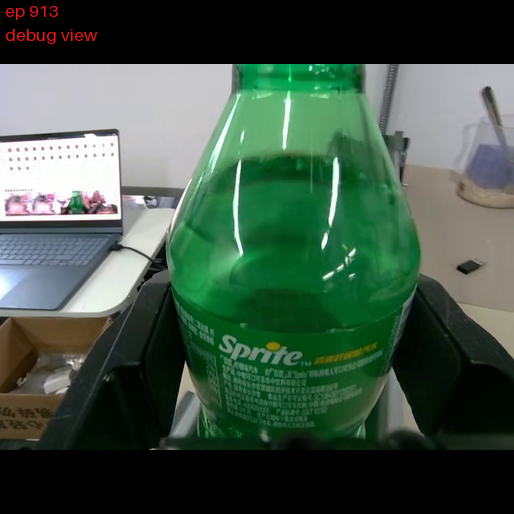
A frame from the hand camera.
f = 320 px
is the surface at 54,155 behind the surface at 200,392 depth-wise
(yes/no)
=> yes
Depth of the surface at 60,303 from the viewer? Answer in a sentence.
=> It's 52.5 cm away.
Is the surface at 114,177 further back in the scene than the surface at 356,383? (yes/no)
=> yes
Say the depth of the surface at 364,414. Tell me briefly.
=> About 7.3 cm.
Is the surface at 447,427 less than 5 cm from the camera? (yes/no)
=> no
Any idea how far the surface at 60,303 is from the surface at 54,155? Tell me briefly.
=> Approximately 34.1 cm.
